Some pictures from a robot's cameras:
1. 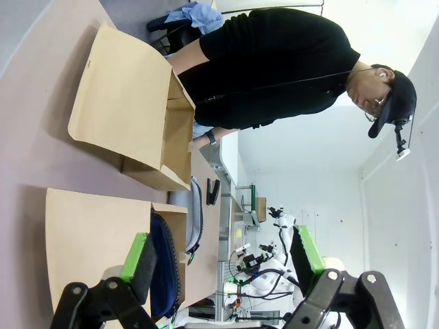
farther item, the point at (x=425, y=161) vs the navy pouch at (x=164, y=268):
the point at (x=425, y=161)
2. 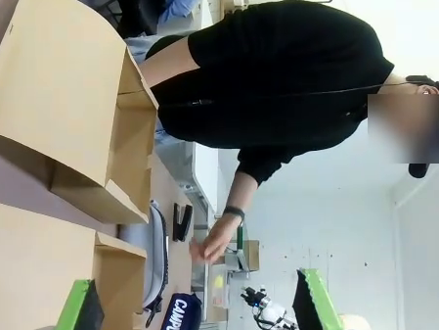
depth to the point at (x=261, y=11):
70.7cm
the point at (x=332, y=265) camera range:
337.7cm
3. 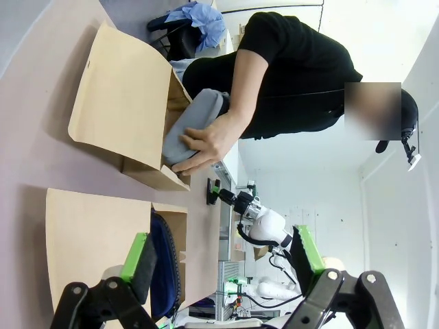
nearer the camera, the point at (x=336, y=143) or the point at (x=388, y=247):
the point at (x=388, y=247)
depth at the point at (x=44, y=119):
27.8cm
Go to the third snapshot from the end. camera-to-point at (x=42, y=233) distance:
26.5cm
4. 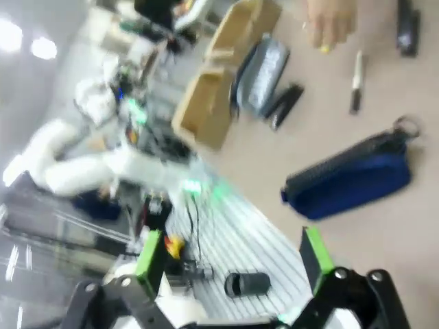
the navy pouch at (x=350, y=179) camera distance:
31.9cm
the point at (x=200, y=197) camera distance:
102.0cm
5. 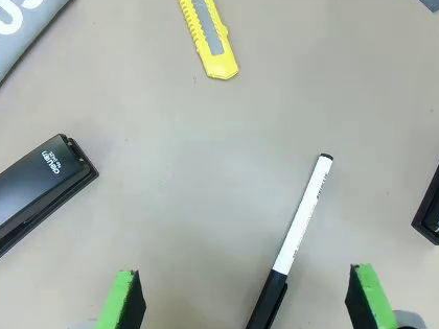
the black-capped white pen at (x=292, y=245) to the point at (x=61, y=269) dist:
16.0cm
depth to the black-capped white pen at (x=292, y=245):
25.0cm
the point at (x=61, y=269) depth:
23.4cm
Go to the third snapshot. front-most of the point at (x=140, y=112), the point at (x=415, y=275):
the point at (x=140, y=112)
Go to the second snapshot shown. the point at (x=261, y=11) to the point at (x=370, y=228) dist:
333.7cm
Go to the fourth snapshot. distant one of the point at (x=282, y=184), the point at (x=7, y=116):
the point at (x=7, y=116)
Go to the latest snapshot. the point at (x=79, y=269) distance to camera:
23.5cm
